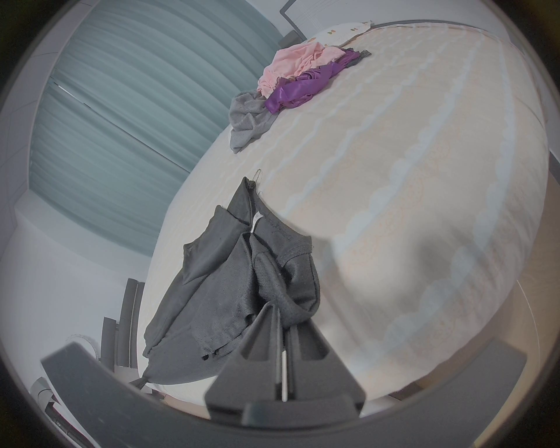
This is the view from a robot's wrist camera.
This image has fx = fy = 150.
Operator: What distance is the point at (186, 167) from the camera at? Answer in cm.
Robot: about 142.5 centimeters
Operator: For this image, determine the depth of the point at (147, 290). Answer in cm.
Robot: about 58.9 centimeters
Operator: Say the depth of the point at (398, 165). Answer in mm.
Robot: about 107 millimeters
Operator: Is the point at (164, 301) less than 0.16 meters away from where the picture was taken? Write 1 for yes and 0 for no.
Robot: 0
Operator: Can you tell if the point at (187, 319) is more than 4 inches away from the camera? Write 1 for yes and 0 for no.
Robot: 1
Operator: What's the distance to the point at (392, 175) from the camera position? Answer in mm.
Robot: about 108 millimeters
